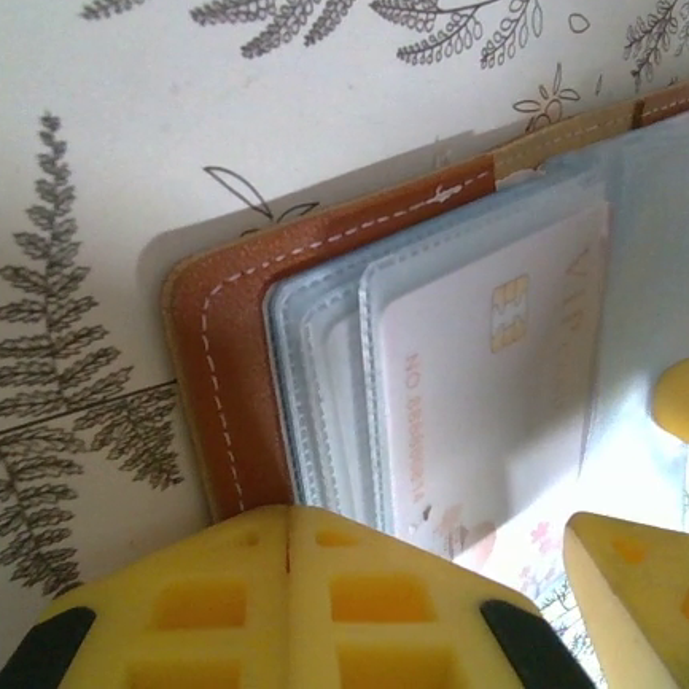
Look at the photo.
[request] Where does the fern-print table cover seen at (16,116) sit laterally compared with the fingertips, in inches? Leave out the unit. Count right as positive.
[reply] -1.1
